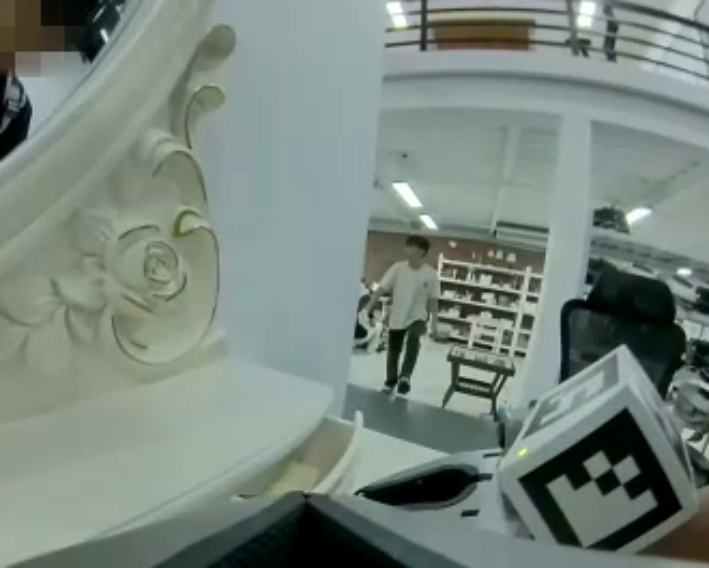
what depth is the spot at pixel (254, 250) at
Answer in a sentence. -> Seen from the camera, the spot at pixel (254, 250) lies at a depth of 0.376 meters.
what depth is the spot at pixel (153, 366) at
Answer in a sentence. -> Seen from the camera, the spot at pixel (153, 366) lies at a depth of 0.229 meters.
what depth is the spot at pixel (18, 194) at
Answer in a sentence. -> Seen from the camera, the spot at pixel (18, 194) lies at a depth of 0.119 meters.
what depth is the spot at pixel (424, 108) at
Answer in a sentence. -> Seen from the camera, the spot at pixel (424, 108) lies at a depth of 2.645 meters.
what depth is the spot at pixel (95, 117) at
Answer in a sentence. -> Seen from the camera, the spot at pixel (95, 117) lies at a depth of 0.157 meters.
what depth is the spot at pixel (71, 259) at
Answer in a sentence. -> Seen from the camera, the spot at pixel (71, 259) lies at a depth of 0.164 meters.
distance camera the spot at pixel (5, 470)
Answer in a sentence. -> From the lens, the spot at pixel (5, 470) is about 0.090 meters away.
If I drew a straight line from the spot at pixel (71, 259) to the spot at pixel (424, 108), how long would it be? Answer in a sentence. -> The straight-line distance between the spot at pixel (71, 259) and the spot at pixel (424, 108) is 2.969 meters.
